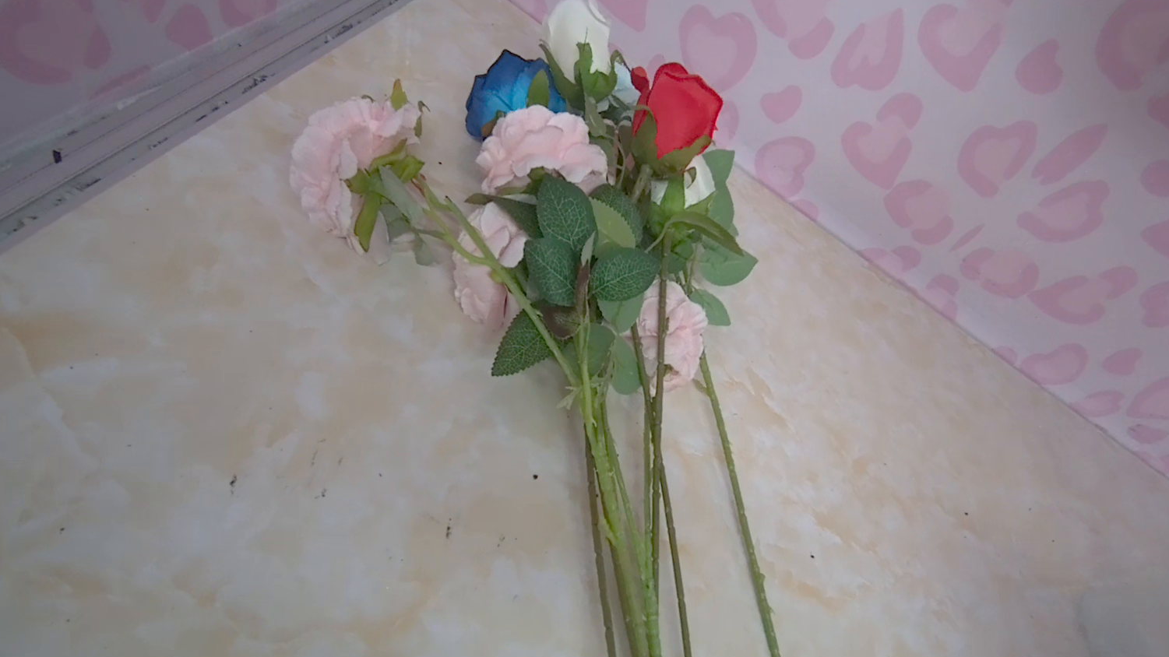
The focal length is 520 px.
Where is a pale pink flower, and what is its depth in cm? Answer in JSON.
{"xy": [536, 136], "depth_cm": 27.9}
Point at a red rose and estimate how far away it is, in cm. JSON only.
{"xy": [681, 100], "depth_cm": 31.1}
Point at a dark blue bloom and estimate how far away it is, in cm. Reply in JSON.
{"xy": [500, 91], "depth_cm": 35.4}
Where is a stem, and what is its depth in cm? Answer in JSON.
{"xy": [759, 587], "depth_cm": 31.7}
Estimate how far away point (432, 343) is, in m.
0.30
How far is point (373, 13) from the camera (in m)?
0.42
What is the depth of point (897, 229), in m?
0.54
